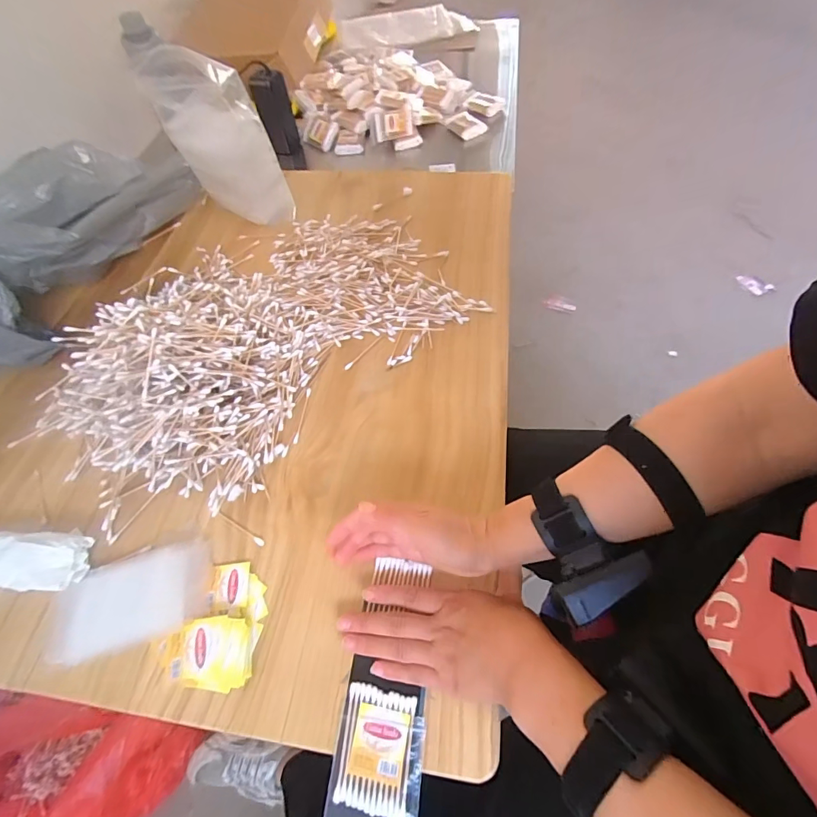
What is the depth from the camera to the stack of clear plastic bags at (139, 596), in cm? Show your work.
Edge pixels: (50, 629), (211, 575)
Real span across the line of sight ≈ 15.1 cm
Span in the image = sqrt((211 - 50)^2 + (629 - 575)^2) = 170 px
Focal length ≈ 430 px
Distance from the camera = focal length * real span / span in the image = 430 * 15.1 / 170 = 38.2 cm
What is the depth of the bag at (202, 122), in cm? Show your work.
Edge pixels: (164, 42), (270, 225)
Real span across the line of sight ≈ 29.7 cm
Span in the image = sqrt((270 - 164)^2 + (225 - 42)^2) = 211 px
Distance from the camera = focal length * real span / span in the image = 430 * 29.7 / 211 = 60.5 cm
